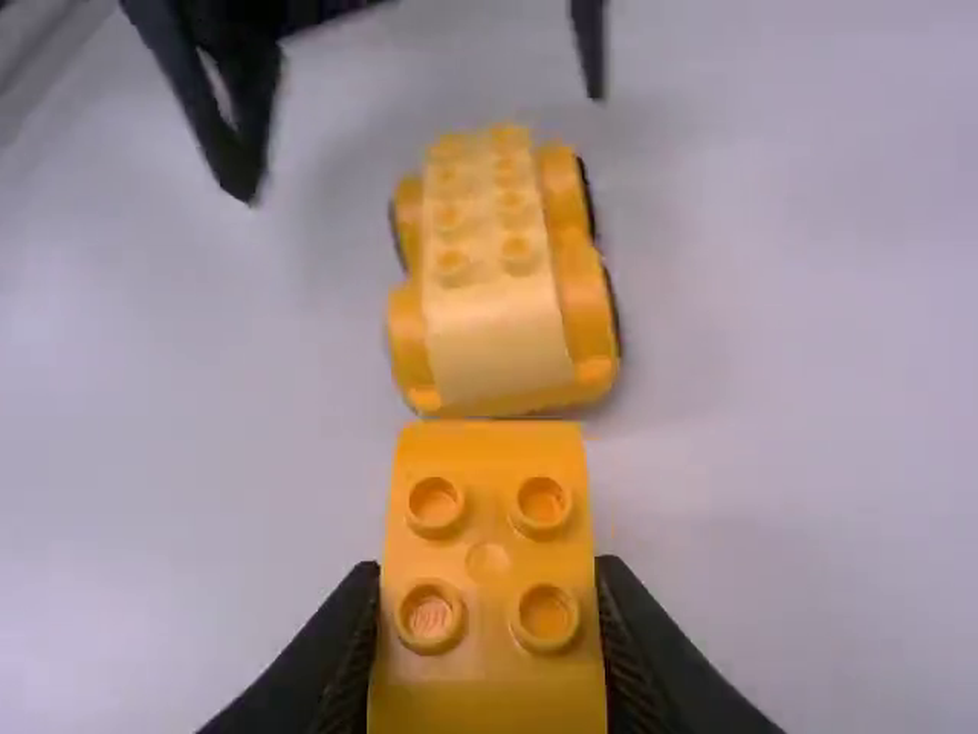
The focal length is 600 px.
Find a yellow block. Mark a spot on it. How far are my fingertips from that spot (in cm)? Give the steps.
Where the fingertips would meet: pixel (495, 593), depth ≈ 9.5 cm
Yellow block: pixel (491, 641), depth ≈ 8.2 cm
Forward = object depth - fingertip depth = 8.2 - 9.5 = -1.3 cm
Right of the fingertips ≈ -0.1 cm
Down from the fingertips ≈ 0.2 cm
Distance = √(forward² + right² + down²) = √((-1.3)² + (-0.1)² + 0.2²) = 1.3 cm
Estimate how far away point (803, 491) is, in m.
0.138
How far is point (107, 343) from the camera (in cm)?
22.0
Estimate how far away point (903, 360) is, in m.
0.151
